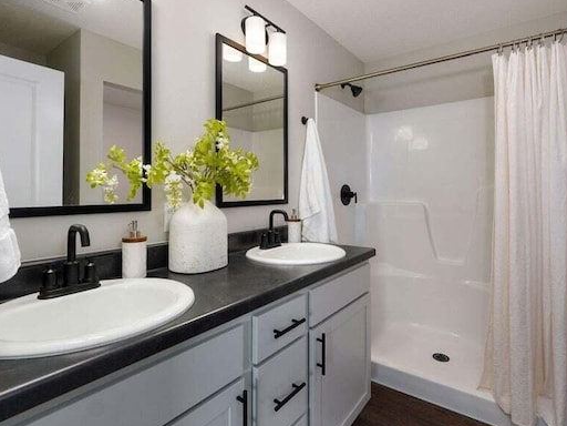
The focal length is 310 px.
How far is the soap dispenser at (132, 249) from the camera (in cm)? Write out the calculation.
Endpoints: (134, 219), (134, 278)
Real span ≈ 18.8 cm
Apparent span = 278 - 219 = 59 px
Distance = focal length * real span / apparent span = 310 * 18.8 / 59 = 98.8 cm
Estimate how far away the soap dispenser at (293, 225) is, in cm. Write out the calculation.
Endpoints: (293, 209), (295, 243)
Real span ≈ 18.6 cm
Apparent span = sqrt((295 - 293)^2 + (243 - 209)^2) = 34 px
Distance = focal length * real span / apparent span = 310 * 18.6 / 34 = 169.6 cm
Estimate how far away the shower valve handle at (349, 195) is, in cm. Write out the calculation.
Endpoints: (347, 184), (347, 206)
Real span ≈ 16.6 cm
Apparent span = 206 - 184 = 22 px
Distance = focal length * real span / apparent span = 310 * 16.6 / 22 = 233.9 cm
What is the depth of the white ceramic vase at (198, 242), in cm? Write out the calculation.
Endpoints: (192, 202), (192, 274)
Real span ≈ 25.1 cm
Apparent span = 274 - 202 = 72 px
Distance = focal length * real span / apparent span = 310 * 25.1 / 72 = 108.1 cm
